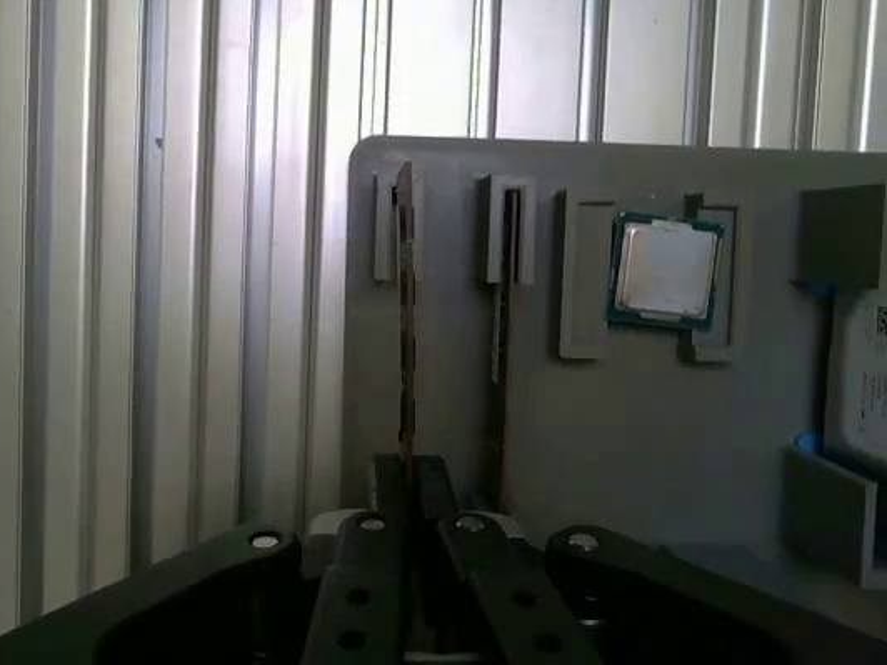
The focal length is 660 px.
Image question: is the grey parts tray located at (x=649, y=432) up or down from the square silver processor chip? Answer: down
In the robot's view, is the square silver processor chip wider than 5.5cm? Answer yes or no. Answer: no
